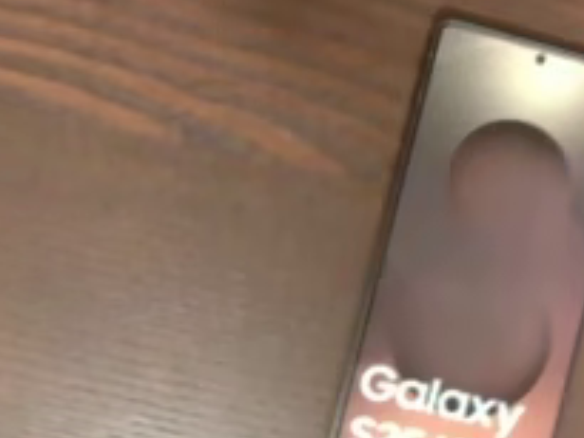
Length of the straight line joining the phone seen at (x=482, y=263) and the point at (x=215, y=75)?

around 12 centimeters

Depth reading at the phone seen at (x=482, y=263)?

around 32 centimeters

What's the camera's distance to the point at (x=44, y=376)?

around 33 centimeters

